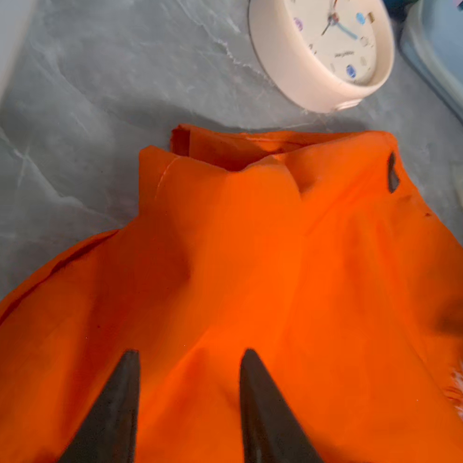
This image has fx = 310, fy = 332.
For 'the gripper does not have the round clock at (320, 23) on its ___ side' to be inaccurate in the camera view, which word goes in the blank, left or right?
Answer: right
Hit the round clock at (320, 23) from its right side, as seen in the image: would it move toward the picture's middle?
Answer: yes
